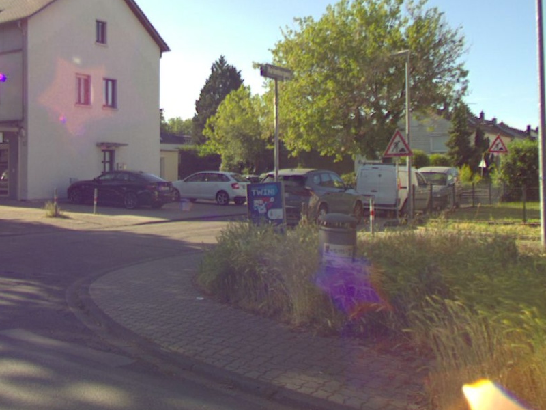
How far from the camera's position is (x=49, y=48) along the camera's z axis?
1062 inches

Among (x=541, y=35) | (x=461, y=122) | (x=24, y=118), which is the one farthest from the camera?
(x=461, y=122)

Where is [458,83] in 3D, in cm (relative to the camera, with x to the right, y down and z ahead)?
(1147, -758, 4648)

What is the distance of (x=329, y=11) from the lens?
4491 centimetres

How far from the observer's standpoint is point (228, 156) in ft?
173

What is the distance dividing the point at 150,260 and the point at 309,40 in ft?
100

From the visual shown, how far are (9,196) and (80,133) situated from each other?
14.2 feet

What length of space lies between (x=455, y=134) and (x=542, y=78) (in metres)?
60.4

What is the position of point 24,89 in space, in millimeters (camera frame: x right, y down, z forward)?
(-9901, -4472, 25930)

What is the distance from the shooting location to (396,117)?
45893 mm

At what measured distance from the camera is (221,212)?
26.9 meters

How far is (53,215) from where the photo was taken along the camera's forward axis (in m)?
20.5

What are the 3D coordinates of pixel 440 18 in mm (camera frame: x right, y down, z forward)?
(9916, -11027, 43795)

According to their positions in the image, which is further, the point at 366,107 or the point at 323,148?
the point at 323,148

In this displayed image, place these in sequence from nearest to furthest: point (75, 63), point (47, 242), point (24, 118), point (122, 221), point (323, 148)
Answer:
1. point (47, 242)
2. point (122, 221)
3. point (24, 118)
4. point (75, 63)
5. point (323, 148)

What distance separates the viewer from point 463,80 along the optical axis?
46.1m

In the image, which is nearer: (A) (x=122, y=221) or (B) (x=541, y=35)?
(B) (x=541, y=35)

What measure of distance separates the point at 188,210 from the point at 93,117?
646 centimetres

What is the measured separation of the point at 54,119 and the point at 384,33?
22.2 meters

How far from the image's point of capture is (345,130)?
153ft

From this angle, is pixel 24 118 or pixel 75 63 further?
pixel 75 63

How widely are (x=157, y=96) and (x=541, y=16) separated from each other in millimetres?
25076

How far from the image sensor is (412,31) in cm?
4029
